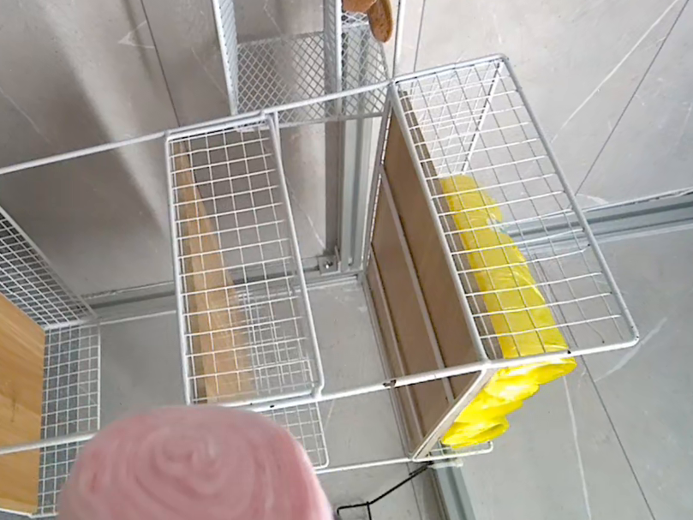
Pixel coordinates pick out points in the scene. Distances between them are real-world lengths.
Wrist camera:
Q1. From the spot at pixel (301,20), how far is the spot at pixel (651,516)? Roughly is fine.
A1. 652 millimetres or so.

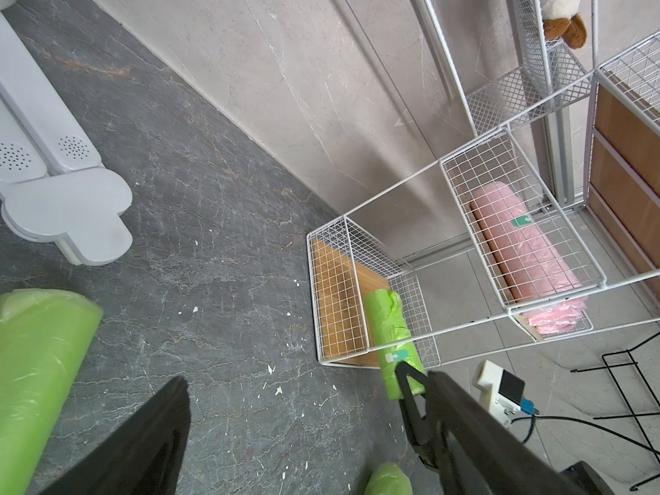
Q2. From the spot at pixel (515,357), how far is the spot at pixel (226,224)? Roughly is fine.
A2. 697 millimetres or so.

